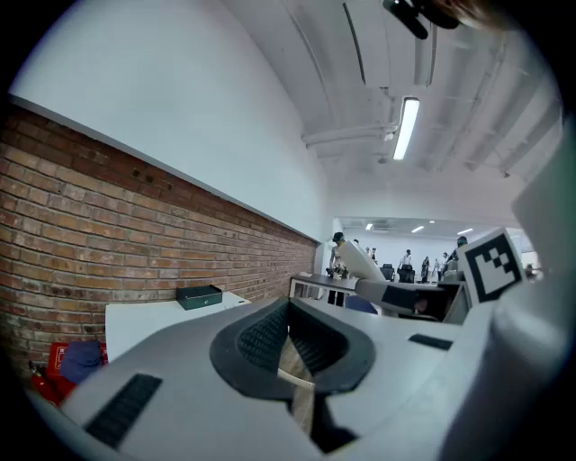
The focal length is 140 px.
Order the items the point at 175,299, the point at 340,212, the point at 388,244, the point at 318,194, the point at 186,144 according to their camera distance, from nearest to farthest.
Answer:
the point at 186,144
the point at 175,299
the point at 318,194
the point at 340,212
the point at 388,244

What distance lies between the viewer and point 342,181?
135.13 inches

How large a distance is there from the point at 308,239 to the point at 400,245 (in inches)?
165.18

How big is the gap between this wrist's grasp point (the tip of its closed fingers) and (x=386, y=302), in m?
0.100

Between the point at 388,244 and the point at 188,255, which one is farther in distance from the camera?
the point at 388,244

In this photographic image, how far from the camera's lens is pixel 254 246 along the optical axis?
4.150 feet

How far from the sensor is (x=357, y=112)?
1566mm

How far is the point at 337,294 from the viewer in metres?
2.526

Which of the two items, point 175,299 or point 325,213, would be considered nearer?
point 175,299

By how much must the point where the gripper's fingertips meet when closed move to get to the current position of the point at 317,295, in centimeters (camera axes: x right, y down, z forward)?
(67.9, 150.5, 291.5)

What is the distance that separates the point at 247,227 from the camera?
1.173 metres

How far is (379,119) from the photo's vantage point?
157.6cm

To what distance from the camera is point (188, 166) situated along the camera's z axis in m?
0.553

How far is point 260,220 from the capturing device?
1.327 meters

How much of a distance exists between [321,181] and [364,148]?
3.810 feet

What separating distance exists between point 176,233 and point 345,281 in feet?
7.470

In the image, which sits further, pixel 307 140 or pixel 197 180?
pixel 307 140

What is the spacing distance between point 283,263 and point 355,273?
169.4cm

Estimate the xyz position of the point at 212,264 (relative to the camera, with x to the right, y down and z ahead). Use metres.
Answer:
(-0.531, 0.236, 0.867)

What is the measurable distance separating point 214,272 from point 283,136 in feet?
5.011

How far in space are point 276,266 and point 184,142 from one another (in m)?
1.502

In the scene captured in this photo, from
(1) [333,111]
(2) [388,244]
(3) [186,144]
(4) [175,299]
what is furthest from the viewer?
(2) [388,244]

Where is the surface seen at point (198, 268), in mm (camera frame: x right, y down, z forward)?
(-580, 246, 765)

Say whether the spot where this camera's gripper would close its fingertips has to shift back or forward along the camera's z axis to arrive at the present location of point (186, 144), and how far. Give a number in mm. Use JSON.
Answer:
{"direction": "forward", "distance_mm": 411}

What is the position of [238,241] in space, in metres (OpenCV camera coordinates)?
(-0.417, 0.091, 1.080)

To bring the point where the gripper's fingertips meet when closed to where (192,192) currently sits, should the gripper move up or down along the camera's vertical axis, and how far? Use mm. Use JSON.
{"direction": "up", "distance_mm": 288}

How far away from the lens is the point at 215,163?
69.3cm
